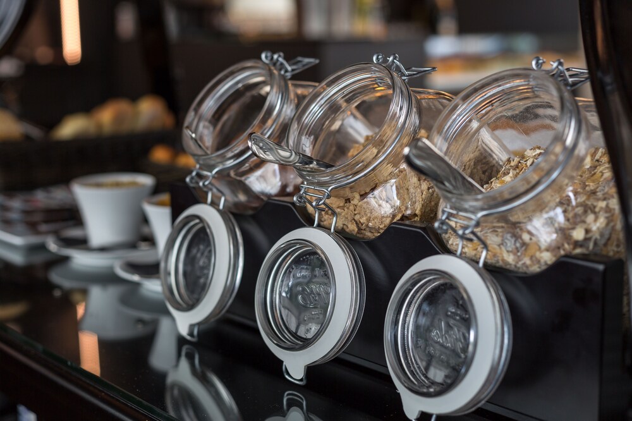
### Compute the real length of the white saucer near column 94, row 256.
5.0 inches

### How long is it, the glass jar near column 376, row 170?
10.1 inches

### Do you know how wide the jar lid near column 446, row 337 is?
4.2 inches

